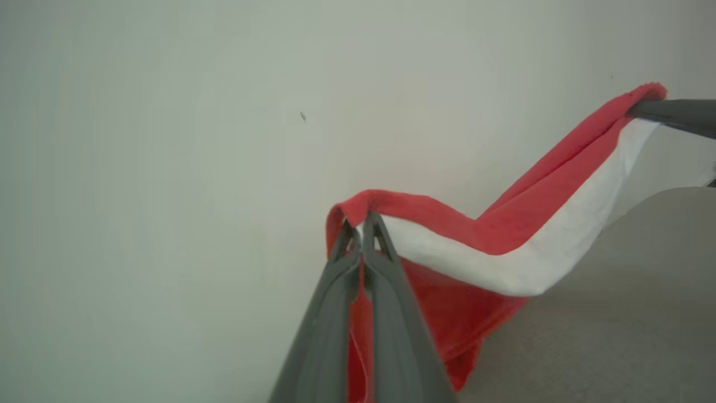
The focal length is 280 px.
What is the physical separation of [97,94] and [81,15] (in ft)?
0.19

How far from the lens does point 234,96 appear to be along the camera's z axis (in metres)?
0.24

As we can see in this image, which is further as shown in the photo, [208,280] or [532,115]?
[532,115]

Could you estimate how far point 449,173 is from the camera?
368 millimetres

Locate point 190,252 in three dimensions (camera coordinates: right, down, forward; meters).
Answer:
(-0.154, 0.054, 0.251)

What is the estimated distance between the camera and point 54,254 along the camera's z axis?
208mm

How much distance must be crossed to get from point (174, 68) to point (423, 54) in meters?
0.25

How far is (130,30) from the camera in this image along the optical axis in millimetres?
202

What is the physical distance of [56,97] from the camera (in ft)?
0.63

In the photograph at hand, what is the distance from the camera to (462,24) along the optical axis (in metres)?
0.33

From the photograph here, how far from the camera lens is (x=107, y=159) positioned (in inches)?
8.34

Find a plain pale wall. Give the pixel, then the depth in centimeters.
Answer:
(168, 168), 23.1 centimeters

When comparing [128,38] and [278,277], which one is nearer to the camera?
[128,38]

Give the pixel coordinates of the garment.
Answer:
(503,240)

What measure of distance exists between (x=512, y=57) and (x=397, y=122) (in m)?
0.21

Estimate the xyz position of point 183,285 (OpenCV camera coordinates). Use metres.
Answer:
(-0.163, 0.086, 0.255)

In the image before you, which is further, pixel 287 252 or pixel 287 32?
pixel 287 252

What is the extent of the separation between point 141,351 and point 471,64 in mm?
481

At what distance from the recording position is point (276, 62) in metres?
0.25
